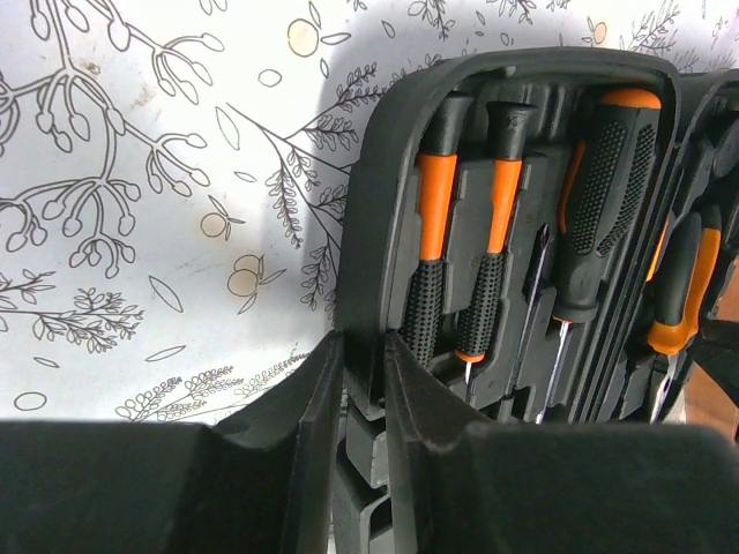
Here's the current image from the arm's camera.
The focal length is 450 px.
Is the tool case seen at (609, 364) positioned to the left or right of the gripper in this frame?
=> right
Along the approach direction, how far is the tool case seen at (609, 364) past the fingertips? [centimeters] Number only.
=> 4.2
